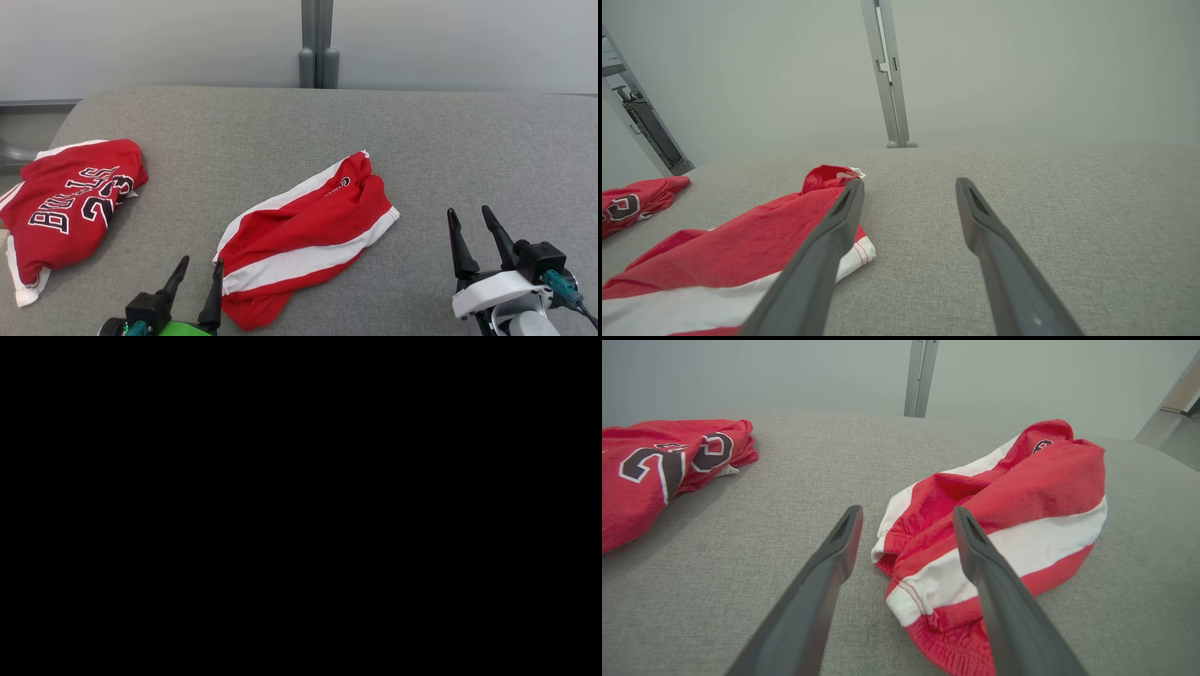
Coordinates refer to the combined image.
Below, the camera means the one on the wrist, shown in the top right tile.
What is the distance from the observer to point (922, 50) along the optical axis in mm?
631

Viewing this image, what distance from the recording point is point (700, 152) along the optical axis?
1004mm

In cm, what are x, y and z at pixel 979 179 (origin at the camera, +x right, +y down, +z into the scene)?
(10.8, 1.7, 31.5)

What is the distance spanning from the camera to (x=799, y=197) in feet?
0.670

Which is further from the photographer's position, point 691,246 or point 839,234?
point 691,246

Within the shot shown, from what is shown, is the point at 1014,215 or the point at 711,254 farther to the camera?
the point at 1014,215

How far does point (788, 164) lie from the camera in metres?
0.452

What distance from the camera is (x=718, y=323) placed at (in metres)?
0.168

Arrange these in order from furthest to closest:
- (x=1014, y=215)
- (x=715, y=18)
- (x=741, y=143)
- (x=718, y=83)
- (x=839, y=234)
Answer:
(x=741, y=143) > (x=718, y=83) > (x=715, y=18) > (x=1014, y=215) > (x=839, y=234)

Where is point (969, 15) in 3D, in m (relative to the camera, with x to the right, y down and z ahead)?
(0.172, -0.380, 0.567)

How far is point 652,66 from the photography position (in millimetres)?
816

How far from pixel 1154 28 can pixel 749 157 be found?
3.285 ft

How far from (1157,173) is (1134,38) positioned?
1.520 feet

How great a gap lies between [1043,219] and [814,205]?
0.228 m

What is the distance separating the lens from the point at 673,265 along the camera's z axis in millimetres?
183

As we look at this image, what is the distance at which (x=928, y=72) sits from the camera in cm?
65.8

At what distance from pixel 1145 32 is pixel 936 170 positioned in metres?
0.635

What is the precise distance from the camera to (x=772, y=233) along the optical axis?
18.4 centimetres

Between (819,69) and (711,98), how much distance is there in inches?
18.57

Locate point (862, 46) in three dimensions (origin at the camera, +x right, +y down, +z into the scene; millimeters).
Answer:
(-110, -347, 657)

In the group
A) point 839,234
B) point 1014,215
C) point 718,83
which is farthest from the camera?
point 718,83

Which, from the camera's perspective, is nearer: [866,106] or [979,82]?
[979,82]

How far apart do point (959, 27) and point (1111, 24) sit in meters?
0.350
